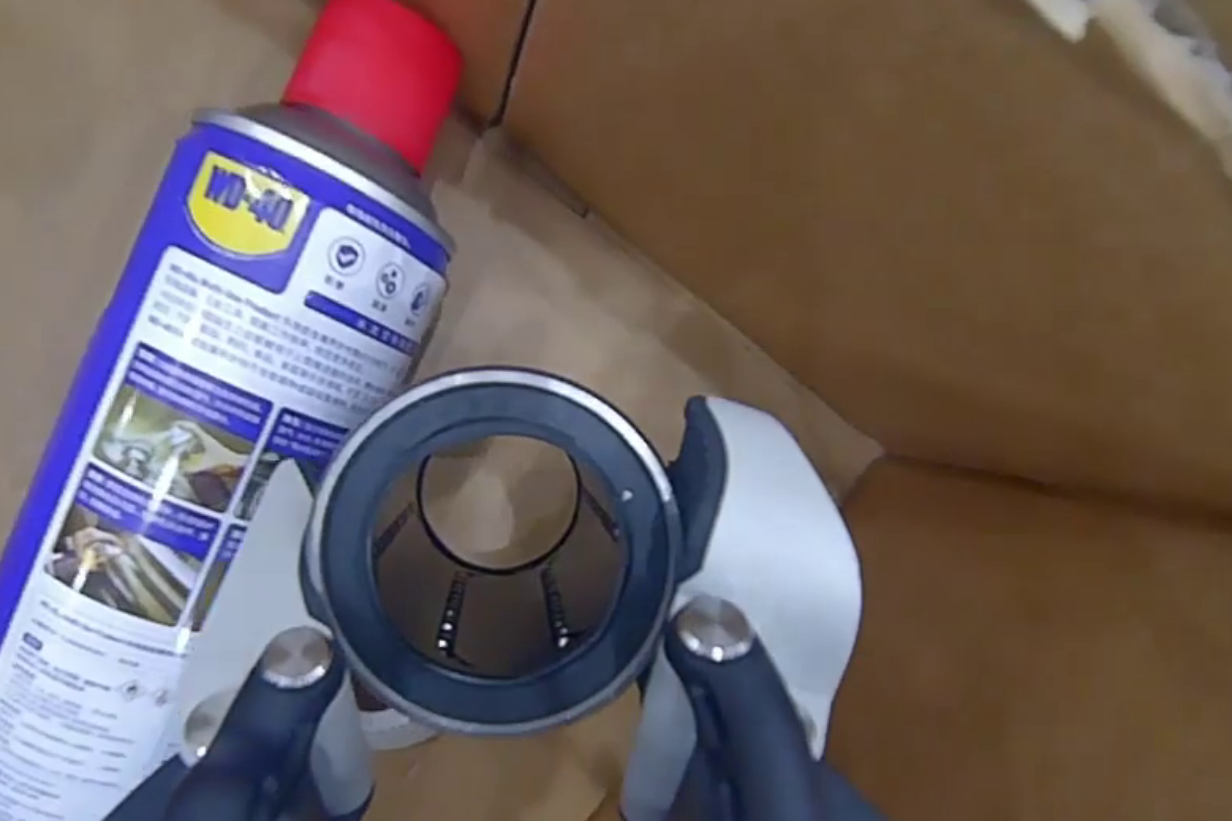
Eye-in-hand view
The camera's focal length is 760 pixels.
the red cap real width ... 1.2 in
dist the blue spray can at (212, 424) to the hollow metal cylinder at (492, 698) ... 3.1 in
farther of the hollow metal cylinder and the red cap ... the red cap
